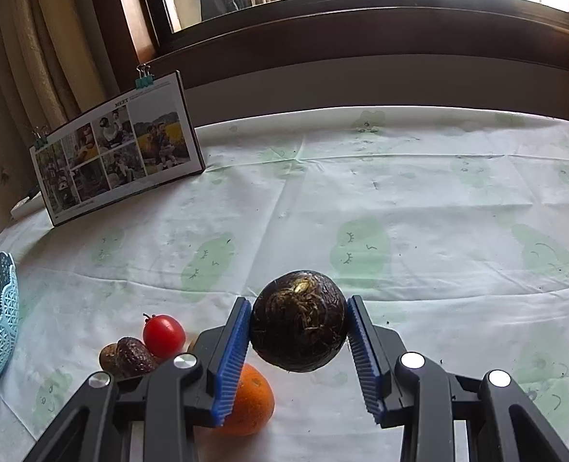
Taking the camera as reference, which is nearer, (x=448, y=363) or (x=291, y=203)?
(x=448, y=363)

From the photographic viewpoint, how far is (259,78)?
0.641 metres

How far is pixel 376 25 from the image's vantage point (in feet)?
1.663

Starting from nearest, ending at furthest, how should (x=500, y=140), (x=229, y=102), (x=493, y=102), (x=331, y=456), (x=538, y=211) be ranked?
(x=331, y=456), (x=538, y=211), (x=500, y=140), (x=493, y=102), (x=229, y=102)

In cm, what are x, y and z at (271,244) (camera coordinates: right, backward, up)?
(-1.0, -23.9, -1.1)

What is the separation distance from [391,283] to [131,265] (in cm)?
23.2

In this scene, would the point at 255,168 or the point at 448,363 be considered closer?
the point at 448,363

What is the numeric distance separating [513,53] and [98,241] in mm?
871

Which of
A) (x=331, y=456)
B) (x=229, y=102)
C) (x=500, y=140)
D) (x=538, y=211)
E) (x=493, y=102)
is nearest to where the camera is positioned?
(x=331, y=456)

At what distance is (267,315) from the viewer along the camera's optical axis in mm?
108

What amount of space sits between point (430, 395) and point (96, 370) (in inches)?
8.77

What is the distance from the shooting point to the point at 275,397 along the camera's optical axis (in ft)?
0.473

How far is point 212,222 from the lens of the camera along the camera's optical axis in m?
0.283

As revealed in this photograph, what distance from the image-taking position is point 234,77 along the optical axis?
65.3 cm

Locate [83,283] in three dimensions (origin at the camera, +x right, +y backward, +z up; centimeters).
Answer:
(-21.3, -25.8, -5.5)

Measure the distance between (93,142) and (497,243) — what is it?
48.7 centimetres

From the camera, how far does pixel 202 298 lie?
0.213 metres

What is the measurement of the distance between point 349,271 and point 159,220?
0.218m

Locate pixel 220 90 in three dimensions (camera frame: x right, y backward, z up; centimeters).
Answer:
(-16.6, -67.8, 35.3)

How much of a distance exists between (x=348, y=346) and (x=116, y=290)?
0.205 meters

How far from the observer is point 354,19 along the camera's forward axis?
511 mm

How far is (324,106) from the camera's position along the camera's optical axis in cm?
64.6

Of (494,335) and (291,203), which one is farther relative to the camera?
(291,203)
